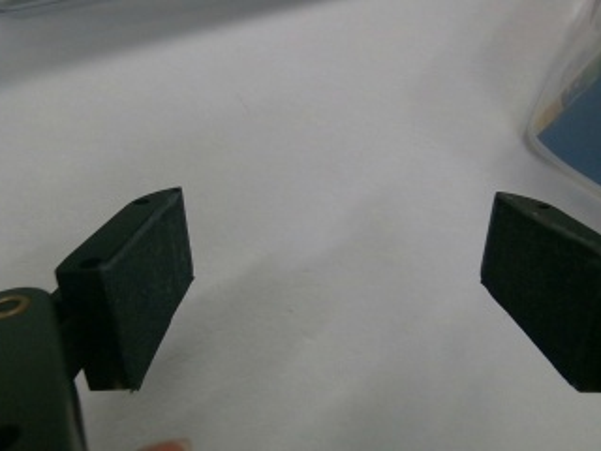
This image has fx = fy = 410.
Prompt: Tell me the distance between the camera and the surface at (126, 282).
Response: 7.5 centimeters

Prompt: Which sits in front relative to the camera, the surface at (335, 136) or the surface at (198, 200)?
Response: the surface at (198, 200)

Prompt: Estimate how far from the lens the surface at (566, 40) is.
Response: 24.7 centimeters

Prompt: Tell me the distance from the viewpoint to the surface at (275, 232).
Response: 14.4 centimeters

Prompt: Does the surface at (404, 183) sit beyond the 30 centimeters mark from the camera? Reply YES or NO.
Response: NO

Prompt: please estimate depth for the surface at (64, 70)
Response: 16.2 centimeters

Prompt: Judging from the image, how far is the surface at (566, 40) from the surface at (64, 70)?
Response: 27.7 centimeters

